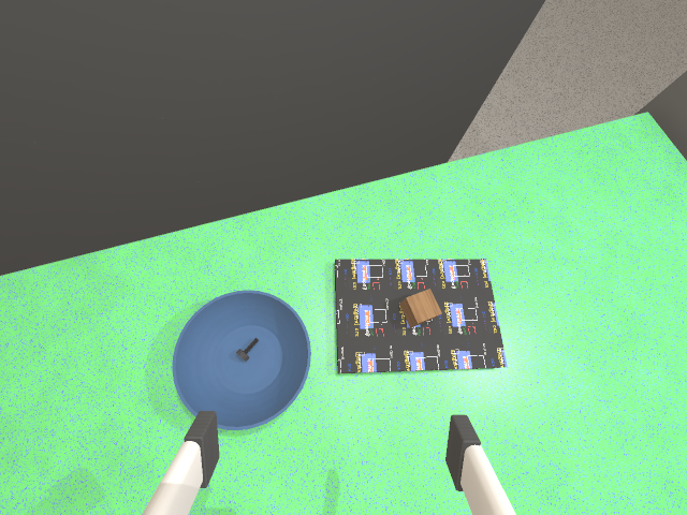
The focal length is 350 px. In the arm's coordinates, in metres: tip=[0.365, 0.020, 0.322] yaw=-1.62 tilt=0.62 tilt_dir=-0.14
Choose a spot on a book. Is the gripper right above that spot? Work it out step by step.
Book: pixel (429, 343)
Spot straight below the gripper: (319, 407)
Gap right in the picture ≈ 0.121 m
Gap up in the picture ≈ 0.067 m
Picture right, in the arm's axes = (cos(yaw), sin(yaw)) = (cos(-1.62), sin(-1.62)) = (-0.049, -0.999)
Picture up, in the arm's axes = (-sin(yaw), cos(yaw)) = (0.999, -0.049)
Move = gap right × picture right + gap up × picture up = 0.121 × (-0.049, -0.999) + 0.067 × (0.999, -0.049) = (0.061, -0.124) m
Goal = tip + move = (0.365, 0.020) + (0.061, -0.124) = (0.426, -0.104) m
Distance to move = √(0.061² + (-0.124)²) = 0.138 m
Lined up (within 0.02 m)? 0.138 ≥ 0.02, so no
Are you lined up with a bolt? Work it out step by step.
Bolt: pixel (247, 350)
Spot straight below the gripper: (319, 407)
Gap right in the picture ≈ -0.079 m
Gap up in the picture ≈ 0.056 m
Picture right, in the arm's axes = (cos(yaw), sin(yaw)) = (cos(-1.62), sin(-1.62)) = (-0.049, -0.999)
Picture up, in the arm's axes = (-sin(yaw), cos(yaw)) = (0.999, -0.049)
Move = gap right × picture right + gap up × picture up = -0.079 × (-0.049, -0.999) + 0.056 × (0.999, -0.049) = (0.060, 0.076) m
Goal = tip + move = (0.365, 0.020) + (0.060, 0.076) = (0.425, 0.096) m
Distance to move = √(0.060² + 0.076²) = 0.097 m
Lined up (within 0.02 m)? 0.097 ≥ 0.02, so no
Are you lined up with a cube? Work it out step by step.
Cube: pixel (420, 308)
Spot straight below the gripper: (319, 407)
Gap right in the picture ≈ 0.103 m
Gap up in the picture ≈ 0.100 m
Picture right, in the arm's axes = (cos(yaw), sin(yaw)) = (cos(-1.62), sin(-1.62)) = (-0.049, -0.999)
Picture up, in the arm's axes = (-sin(yaw), cos(yaw)) = (0.999, -0.049)
Move = gap right × picture right + gap up × picture up = 0.103 × (-0.049, -0.999) + 0.100 × (0.999, -0.049) = (0.095, -0.108) m
Goal = tip + move = (0.365, 0.020) + (0.095, -0.108) = (0.460, -0.088) m
Distance to move = √(0.095² + (-0.108)²) = 0.144 m
Lined up (within 0.02 m)? 0.144 ≥ 0.02, so no
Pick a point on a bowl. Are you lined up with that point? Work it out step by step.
Bowl: pixel (235, 378)
Spot straight below the gripper: (319, 407)
Gap right in the picture ≈ -0.089 m
Gap up in the picture ≈ 0.028 m
Picture right, in the arm's axes = (cos(yaw), sin(yaw)) = (cos(-1.62), sin(-1.62)) = (-0.049, -0.999)
Picture up, in the arm's axes = (-sin(yaw), cos(yaw)) = (0.999, -0.049)
Move = gap right × picture right + gap up × picture up = -0.089 × (-0.049, -0.999) + 0.028 × (0.999, -0.049) = (0.032, 0.088) m
Goal = tip + move = (0.365, 0.020) + (0.032, 0.088) = (0.397, 0.108) m
Distance to move = √(0.032² + 0.088²) = 0.094 m
Lined up (within 0.02 m)? 0.094 ≥ 0.02, so no
